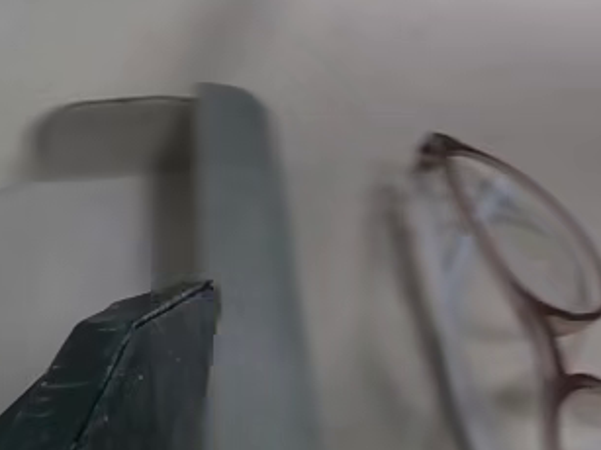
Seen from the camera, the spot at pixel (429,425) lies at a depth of 16 cm.
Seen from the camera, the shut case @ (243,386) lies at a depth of 14 cm.
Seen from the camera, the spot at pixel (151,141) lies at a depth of 20 cm.
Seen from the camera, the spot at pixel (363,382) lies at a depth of 17 cm.
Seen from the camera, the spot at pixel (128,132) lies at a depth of 21 cm.
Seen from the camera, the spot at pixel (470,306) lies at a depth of 18 cm.
